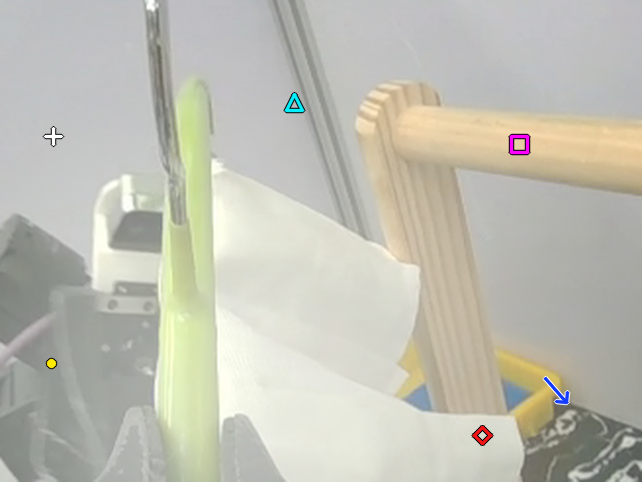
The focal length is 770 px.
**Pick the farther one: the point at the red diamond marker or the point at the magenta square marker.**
the point at the magenta square marker

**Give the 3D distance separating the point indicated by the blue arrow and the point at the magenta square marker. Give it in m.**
0.753 metres

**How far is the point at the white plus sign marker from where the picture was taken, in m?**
0.850 metres

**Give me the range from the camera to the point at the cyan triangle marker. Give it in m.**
1.052 metres

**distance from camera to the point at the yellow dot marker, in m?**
0.378 metres

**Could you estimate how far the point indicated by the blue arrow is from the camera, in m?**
1.019 metres

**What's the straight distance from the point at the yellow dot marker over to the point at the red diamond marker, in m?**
0.231 metres

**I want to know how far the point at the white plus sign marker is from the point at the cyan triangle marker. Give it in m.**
0.338 metres

